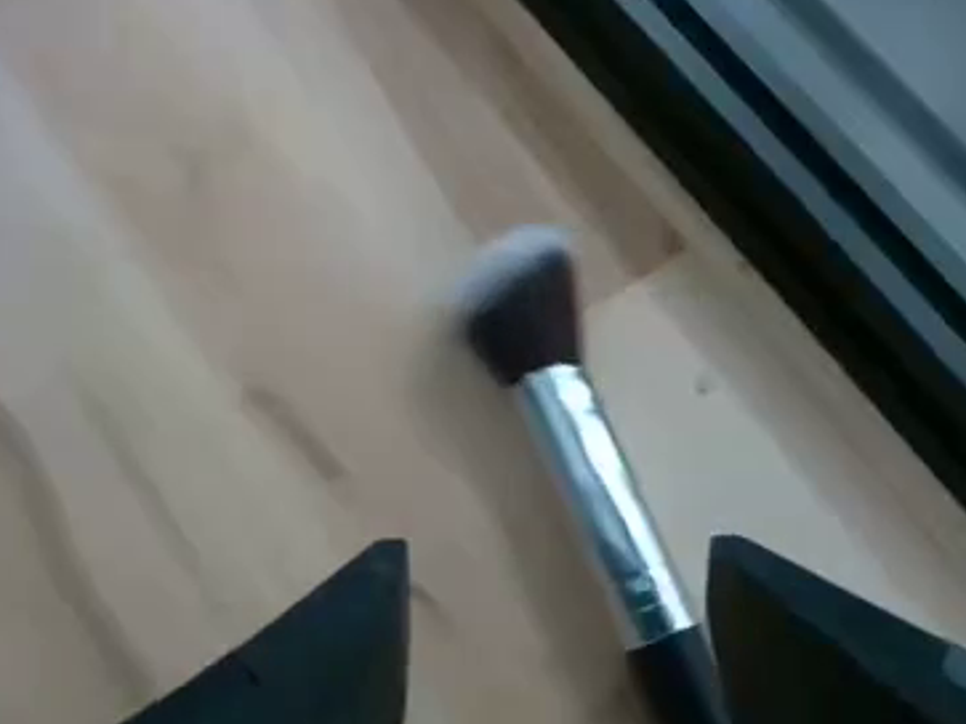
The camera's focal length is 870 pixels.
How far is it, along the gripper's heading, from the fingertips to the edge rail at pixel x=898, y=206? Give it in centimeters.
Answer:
6.9 cm
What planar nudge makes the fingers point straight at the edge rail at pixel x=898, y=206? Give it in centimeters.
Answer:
right by 6.5 cm / up by 3.9 cm
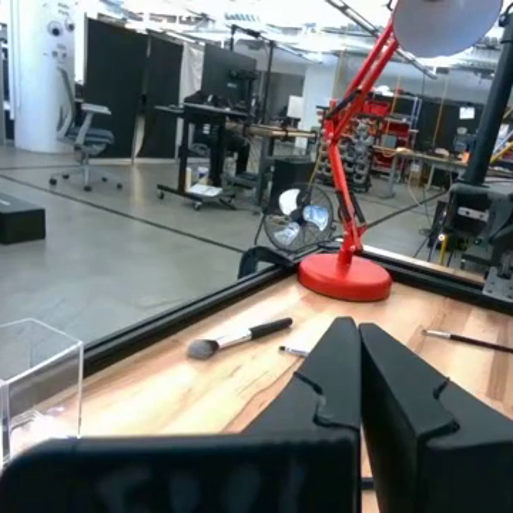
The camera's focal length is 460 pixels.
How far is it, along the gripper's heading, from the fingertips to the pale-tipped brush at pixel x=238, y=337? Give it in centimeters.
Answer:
27.6 cm
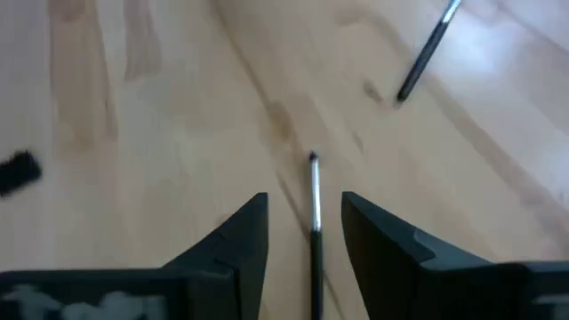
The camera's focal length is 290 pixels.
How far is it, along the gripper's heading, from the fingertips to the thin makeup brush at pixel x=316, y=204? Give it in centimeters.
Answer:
4.8 cm
